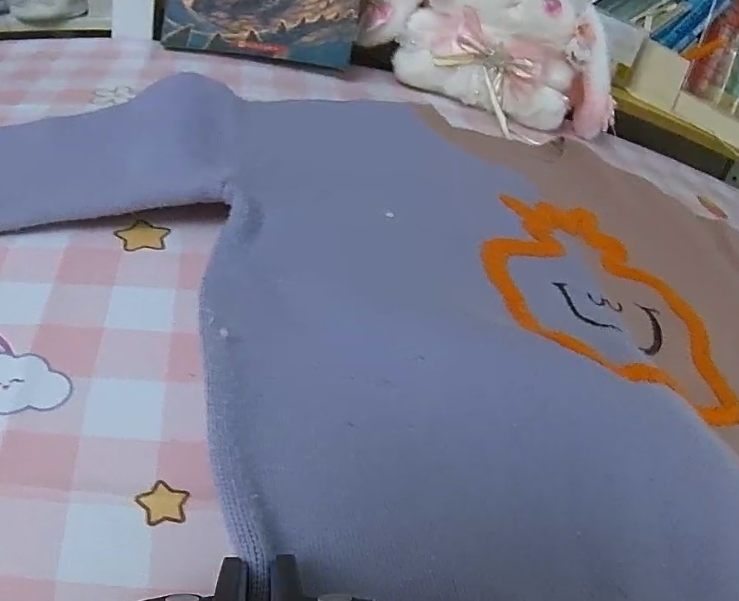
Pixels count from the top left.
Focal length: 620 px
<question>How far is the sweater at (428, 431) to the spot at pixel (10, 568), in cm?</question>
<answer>13.7 cm</answer>
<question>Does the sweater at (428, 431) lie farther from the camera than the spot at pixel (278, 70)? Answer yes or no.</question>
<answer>no</answer>
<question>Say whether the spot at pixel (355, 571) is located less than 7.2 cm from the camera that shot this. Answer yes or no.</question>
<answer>no</answer>
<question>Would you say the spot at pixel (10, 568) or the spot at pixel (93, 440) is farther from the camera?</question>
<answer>the spot at pixel (93, 440)</answer>
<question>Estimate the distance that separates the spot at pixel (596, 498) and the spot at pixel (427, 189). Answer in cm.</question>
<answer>21.0 cm</answer>
